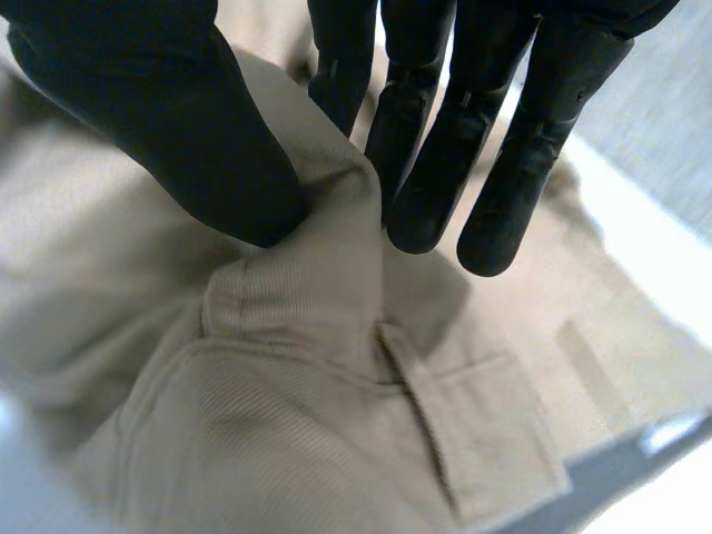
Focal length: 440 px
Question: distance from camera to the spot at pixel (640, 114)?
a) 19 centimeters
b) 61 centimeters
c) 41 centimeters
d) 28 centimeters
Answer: b

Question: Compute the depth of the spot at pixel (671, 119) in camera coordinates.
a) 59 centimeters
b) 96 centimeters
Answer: a

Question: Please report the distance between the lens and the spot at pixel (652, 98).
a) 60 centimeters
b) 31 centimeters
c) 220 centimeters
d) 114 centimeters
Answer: a

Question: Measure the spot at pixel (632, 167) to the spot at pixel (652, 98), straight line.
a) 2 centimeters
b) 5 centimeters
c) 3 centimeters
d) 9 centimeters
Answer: d

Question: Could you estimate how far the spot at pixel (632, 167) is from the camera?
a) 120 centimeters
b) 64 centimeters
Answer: b

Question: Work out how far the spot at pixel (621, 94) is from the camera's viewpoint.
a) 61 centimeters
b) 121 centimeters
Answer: a

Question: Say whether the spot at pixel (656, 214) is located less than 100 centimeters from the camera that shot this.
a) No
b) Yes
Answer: b

